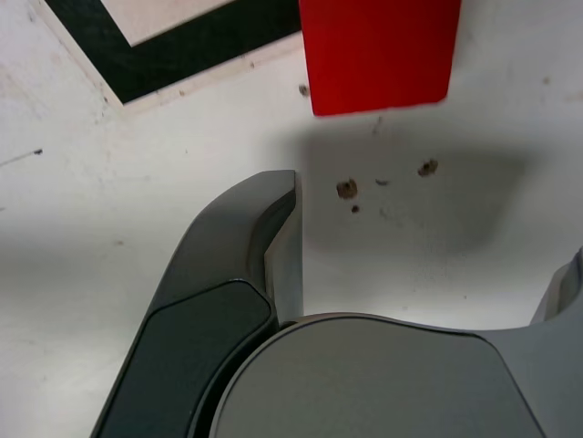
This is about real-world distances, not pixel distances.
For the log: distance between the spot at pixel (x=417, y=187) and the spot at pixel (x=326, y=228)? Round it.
0.05 m.
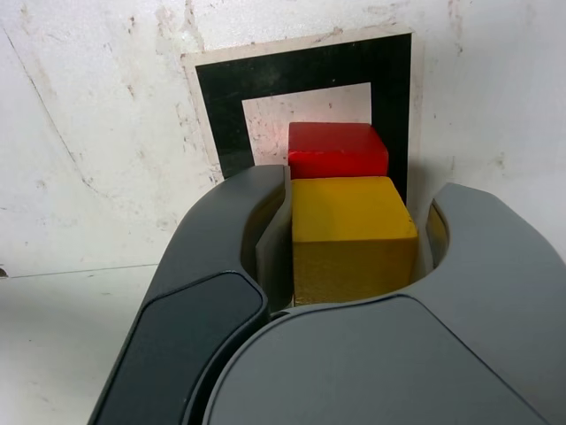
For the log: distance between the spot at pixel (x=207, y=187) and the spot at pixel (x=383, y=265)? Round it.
0.12 m.
